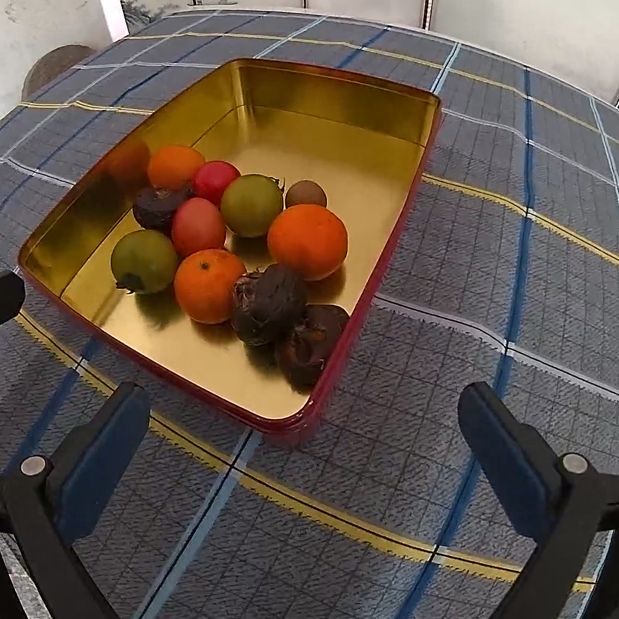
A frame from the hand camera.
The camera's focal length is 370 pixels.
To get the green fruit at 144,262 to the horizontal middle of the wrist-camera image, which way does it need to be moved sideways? right
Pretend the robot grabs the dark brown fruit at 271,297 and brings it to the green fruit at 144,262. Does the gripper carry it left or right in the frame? left
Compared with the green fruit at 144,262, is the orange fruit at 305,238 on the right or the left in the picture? right
